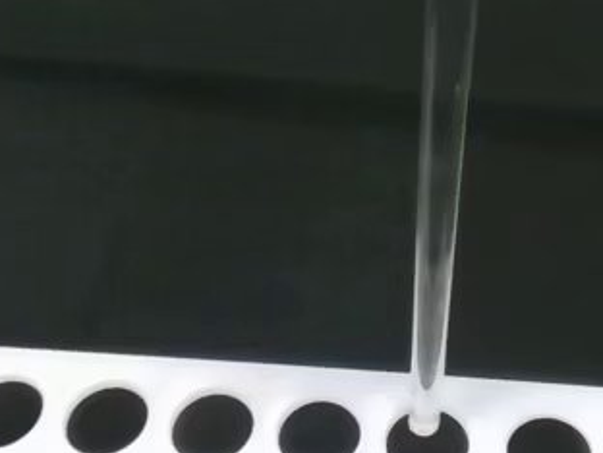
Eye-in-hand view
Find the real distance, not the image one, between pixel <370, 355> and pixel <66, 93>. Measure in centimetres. roughly 19.9 centimetres
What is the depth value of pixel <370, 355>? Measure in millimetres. roughly 437 millimetres
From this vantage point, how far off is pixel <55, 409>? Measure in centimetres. roughly 32.7 centimetres
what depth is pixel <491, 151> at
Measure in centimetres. roughly 49.8 centimetres
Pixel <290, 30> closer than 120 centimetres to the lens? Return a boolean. true
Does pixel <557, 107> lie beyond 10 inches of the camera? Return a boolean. true
